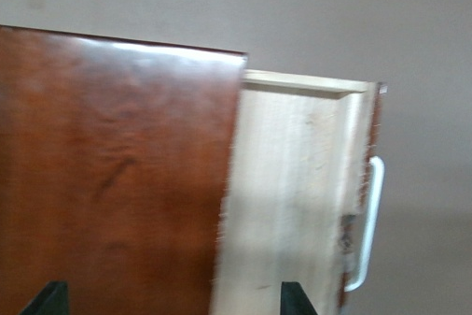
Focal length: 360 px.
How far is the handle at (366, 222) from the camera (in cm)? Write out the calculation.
Actual size: about 15.6 cm
Edge pixels: (354, 288), (379, 158)
Apparent size = sqrt((379 - 354)^2 + (288 - 158)^2) = 132 px
Distance = focal length * actual size / apparent size = 360 * 15.6 / 132 = 42.5 cm
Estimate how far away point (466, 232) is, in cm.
56.1
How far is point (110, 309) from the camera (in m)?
0.382
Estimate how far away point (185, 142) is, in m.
0.354
